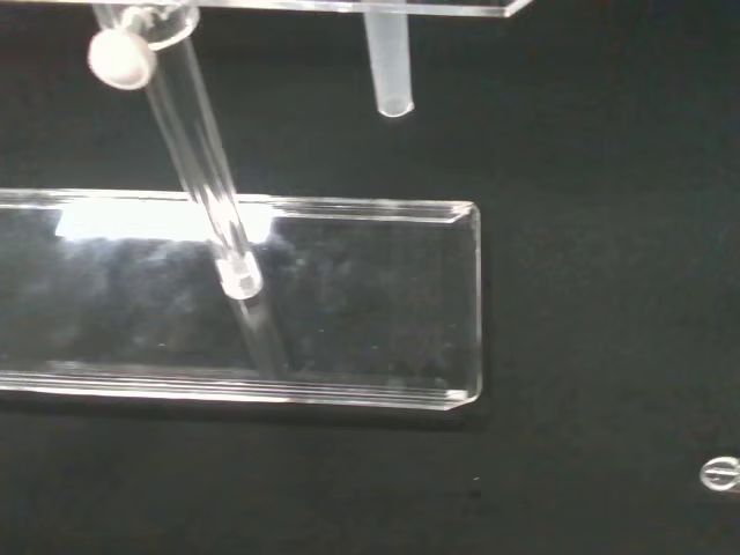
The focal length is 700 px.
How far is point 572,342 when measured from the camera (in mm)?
284

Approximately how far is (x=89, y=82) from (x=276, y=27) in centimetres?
10.5

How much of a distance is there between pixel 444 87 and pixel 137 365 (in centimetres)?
20.6

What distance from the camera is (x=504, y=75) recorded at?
37.0 centimetres

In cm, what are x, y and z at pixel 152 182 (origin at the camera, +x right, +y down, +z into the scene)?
(-10.5, -4.6, 33.7)

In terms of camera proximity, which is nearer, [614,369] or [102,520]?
[102,520]

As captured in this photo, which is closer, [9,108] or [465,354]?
[465,354]

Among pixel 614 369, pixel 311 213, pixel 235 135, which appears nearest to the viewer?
pixel 614 369

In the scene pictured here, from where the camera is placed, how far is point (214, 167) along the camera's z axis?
0.228m

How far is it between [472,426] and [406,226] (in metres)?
0.096

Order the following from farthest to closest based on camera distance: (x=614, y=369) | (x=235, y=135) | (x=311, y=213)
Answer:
1. (x=235, y=135)
2. (x=311, y=213)
3. (x=614, y=369)

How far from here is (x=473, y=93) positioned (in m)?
0.364

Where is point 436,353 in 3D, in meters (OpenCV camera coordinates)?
(0.025, 0.030, 0.281)

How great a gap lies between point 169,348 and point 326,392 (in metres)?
0.067

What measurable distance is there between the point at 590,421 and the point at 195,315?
162 mm

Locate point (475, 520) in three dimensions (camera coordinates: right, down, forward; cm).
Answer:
(3.6, 8.4, 24.7)

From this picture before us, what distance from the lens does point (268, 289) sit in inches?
11.77

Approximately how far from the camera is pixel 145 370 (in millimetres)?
281

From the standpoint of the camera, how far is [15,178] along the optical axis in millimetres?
341

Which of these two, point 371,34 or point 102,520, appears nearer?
point 371,34

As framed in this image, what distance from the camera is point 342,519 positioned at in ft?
0.816

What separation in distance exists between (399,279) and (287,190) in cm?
7.4

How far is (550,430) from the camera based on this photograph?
26.4 cm
